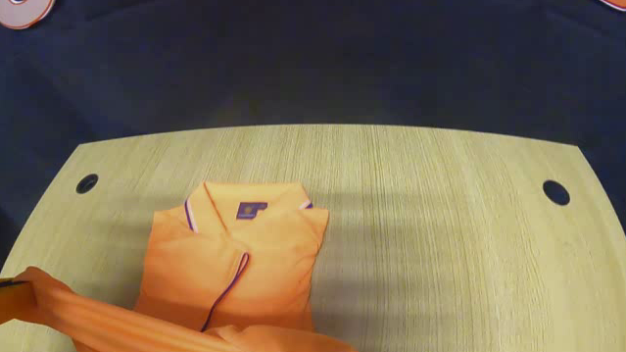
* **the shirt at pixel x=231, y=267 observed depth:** 35.3 cm
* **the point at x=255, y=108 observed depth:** 53.5 cm
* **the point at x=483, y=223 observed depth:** 38.2 cm
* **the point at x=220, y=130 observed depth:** 58.5 cm
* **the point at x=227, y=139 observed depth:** 56.0 cm
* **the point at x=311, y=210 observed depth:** 41.5 cm
